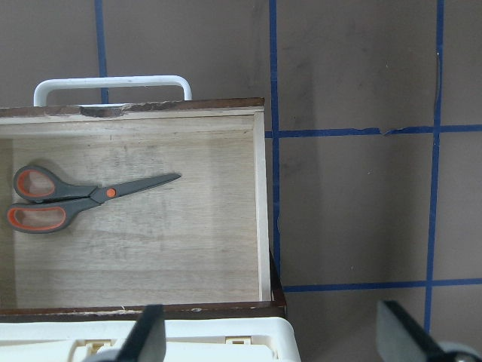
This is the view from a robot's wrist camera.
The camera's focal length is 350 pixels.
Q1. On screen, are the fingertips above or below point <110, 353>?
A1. above

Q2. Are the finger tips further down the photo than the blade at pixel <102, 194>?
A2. yes

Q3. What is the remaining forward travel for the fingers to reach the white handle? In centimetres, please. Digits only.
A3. 23

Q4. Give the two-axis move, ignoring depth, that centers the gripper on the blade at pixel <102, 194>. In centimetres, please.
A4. 17 to the left, 2 up

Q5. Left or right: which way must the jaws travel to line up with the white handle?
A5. left

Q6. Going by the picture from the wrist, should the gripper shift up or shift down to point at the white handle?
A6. up

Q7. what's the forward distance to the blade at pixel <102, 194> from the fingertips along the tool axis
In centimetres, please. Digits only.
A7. 25

